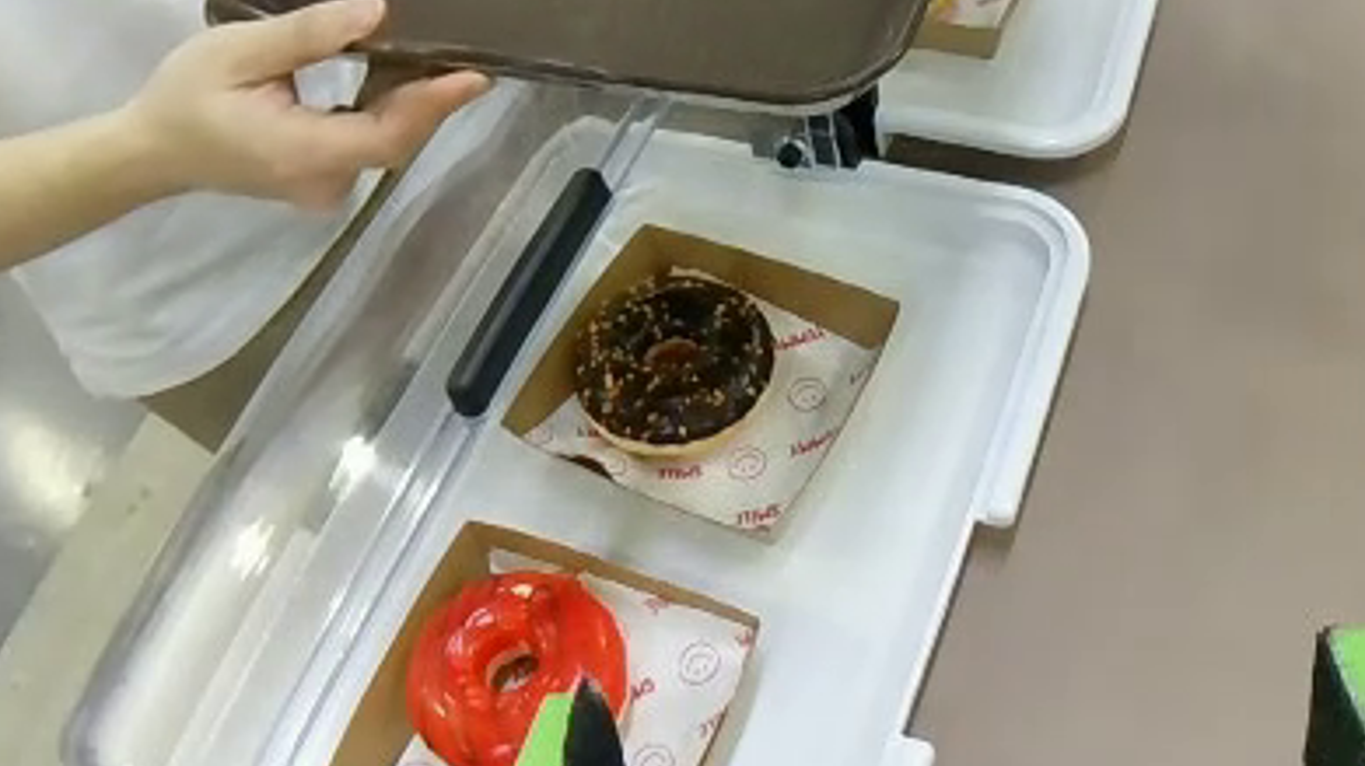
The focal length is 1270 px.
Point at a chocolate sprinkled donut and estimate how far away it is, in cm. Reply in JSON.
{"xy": [680, 355], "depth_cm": 57.1}
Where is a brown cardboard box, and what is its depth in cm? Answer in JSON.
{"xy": [376, 736], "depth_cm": 47.7}
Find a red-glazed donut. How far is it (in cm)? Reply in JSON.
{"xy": [523, 634], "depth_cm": 48.7}
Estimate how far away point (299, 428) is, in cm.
38.9
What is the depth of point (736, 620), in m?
0.51
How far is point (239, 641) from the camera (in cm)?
34.1
